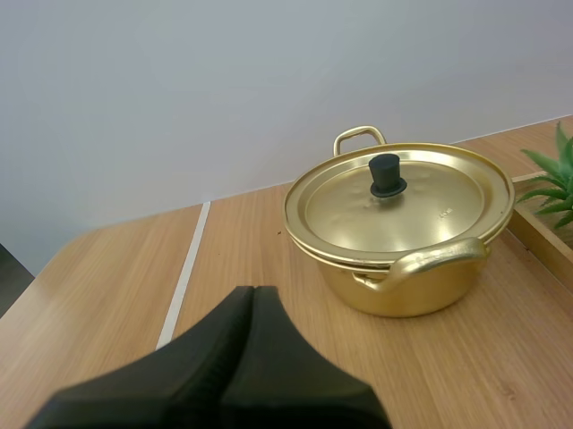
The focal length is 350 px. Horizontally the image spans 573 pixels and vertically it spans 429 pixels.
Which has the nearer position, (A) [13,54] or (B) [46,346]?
(B) [46,346]

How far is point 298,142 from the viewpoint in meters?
0.460

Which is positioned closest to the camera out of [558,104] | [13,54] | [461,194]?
[461,194]

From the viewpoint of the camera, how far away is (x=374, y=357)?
9.37 inches

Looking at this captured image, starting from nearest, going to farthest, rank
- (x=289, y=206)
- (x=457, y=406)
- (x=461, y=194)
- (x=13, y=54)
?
(x=457, y=406) < (x=461, y=194) < (x=289, y=206) < (x=13, y=54)

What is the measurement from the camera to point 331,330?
0.872ft

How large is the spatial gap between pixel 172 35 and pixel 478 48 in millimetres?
350

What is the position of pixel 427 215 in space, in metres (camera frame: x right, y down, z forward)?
(0.091, 0.002, 0.235)

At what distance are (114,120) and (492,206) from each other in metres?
0.426

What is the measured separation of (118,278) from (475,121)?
487 millimetres

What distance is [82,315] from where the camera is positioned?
1.174 ft

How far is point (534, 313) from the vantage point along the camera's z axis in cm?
23.5

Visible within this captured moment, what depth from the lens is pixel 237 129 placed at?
1.462 ft

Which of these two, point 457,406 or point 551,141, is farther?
point 551,141

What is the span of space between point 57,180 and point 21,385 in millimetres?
280

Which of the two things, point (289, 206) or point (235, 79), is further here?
point (235, 79)

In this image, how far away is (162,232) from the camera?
18.19 inches

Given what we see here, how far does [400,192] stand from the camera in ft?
0.849

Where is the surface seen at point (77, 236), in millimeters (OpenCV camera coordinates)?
(-331, 35, 530)

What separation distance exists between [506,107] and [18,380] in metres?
0.607

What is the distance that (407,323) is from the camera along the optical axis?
0.254 metres

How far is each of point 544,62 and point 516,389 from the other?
0.397 metres

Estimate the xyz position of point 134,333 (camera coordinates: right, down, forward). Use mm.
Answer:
(-145, 110, 316)
